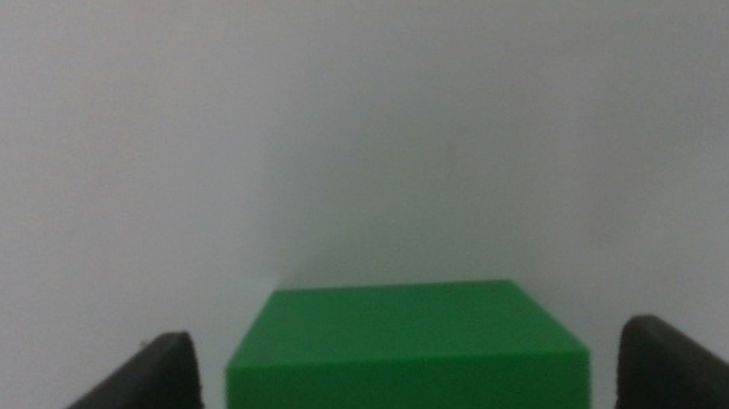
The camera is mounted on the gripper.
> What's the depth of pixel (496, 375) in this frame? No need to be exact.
The estimated depth of pixel (496, 375) from the camera is 0.11 m.
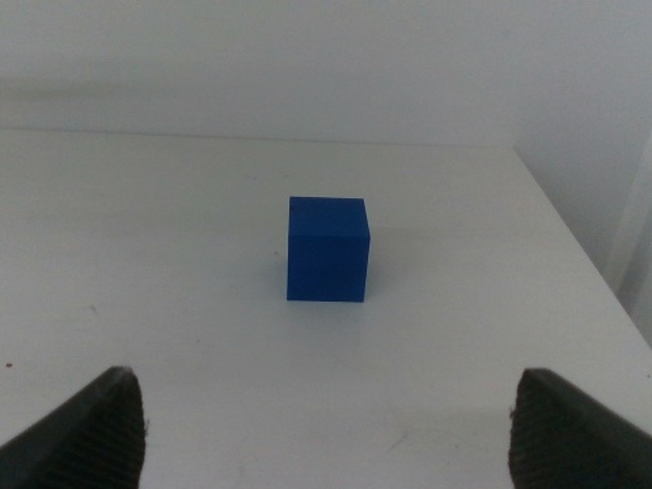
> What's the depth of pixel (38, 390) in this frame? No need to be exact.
The estimated depth of pixel (38, 390) from the camera is 0.32 m.
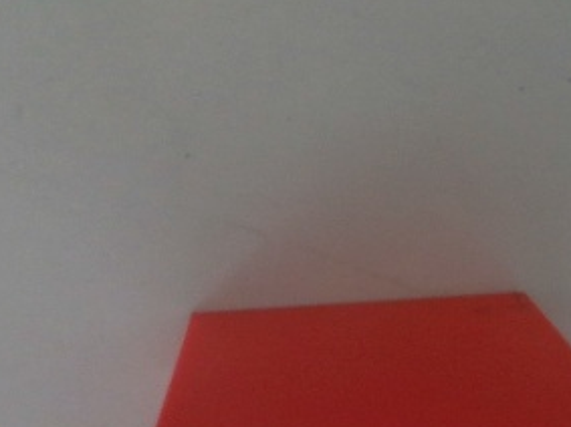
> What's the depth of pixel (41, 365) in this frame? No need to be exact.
The estimated depth of pixel (41, 365) from the camera is 0.14 m.
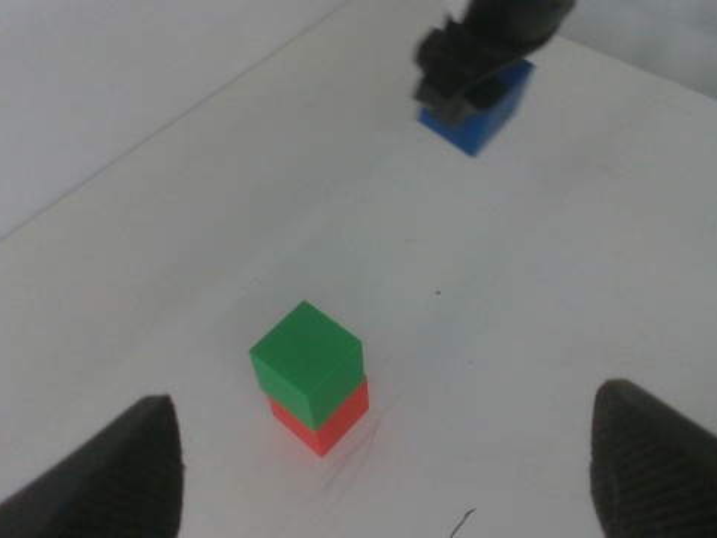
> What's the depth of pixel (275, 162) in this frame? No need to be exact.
The estimated depth of pixel (275, 162) from the camera is 0.69 m.
